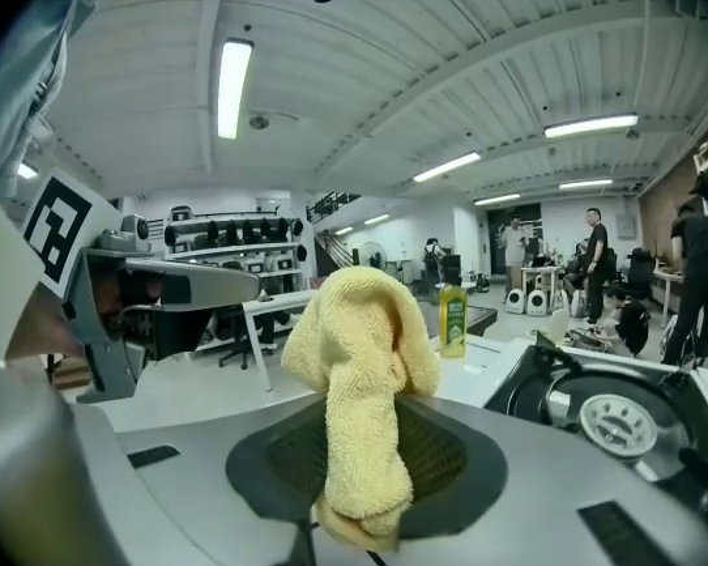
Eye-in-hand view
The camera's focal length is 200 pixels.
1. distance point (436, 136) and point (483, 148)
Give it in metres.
1.020 metres
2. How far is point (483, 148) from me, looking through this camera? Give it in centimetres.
273.3 centimetres
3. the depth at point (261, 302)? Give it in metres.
1.739 metres
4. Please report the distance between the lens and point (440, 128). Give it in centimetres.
237.9 centimetres
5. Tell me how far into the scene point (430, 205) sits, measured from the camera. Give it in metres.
4.856 metres
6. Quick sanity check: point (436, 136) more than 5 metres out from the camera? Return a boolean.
false
